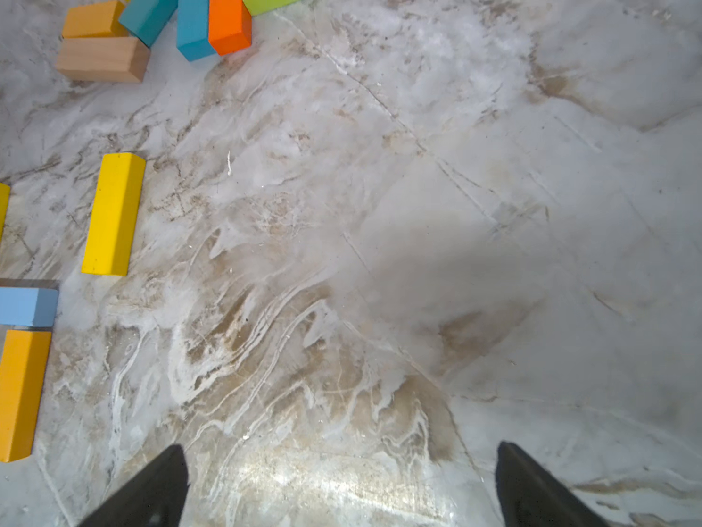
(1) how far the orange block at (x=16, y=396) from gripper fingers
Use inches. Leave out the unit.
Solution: 11.4
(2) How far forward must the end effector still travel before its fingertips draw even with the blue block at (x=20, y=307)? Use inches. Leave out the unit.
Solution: 6.0
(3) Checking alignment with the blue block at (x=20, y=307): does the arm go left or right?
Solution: left
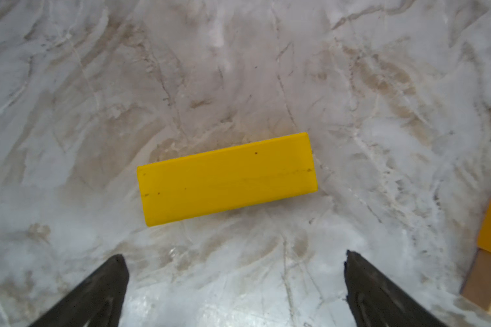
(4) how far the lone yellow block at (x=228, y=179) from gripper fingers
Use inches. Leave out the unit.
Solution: 1.5
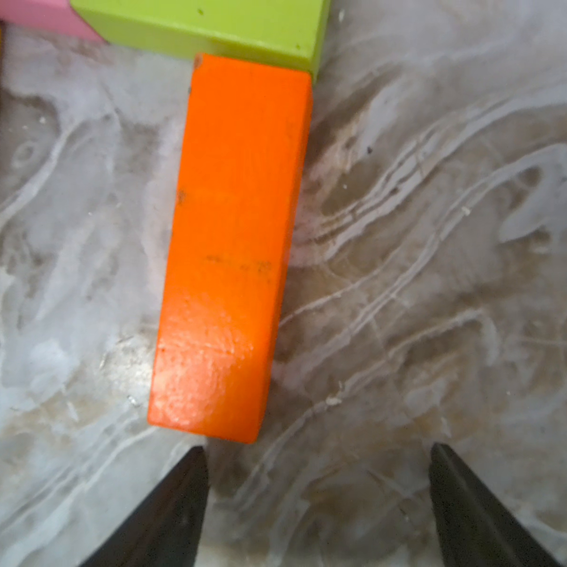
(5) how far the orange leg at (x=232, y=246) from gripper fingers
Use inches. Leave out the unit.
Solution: 2.6
